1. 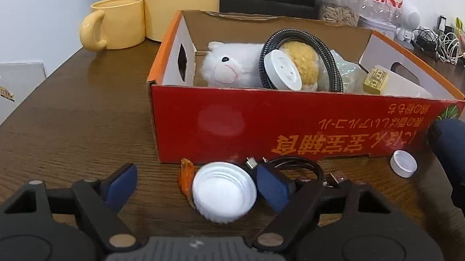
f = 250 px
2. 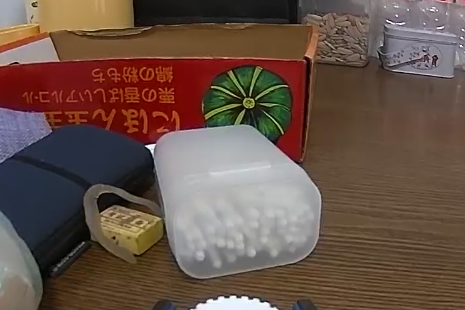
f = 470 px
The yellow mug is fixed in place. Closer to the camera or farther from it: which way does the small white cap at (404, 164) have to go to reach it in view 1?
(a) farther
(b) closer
(a)
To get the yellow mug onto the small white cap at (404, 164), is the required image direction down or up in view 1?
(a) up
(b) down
(b)
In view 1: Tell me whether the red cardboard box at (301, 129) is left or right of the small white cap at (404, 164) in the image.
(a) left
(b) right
(a)
